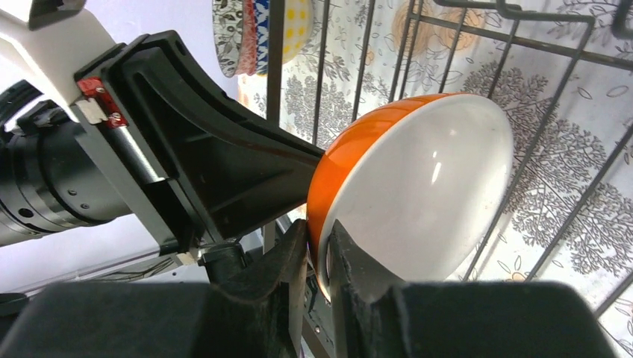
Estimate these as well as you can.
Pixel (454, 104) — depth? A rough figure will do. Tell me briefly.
Approximately 128 mm.
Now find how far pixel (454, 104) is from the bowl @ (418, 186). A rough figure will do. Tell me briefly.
~56 mm
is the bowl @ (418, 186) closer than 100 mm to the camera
nope
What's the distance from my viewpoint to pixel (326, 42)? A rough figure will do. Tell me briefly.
Somewhere near 328 mm.
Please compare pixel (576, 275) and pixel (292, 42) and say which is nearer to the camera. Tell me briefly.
Pixel (576, 275), I think.
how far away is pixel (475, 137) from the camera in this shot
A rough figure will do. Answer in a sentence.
I'd estimate 153 mm.
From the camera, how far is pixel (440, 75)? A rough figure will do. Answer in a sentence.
The depth is 222 mm.
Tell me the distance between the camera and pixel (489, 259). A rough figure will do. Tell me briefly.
Roughly 221 mm.
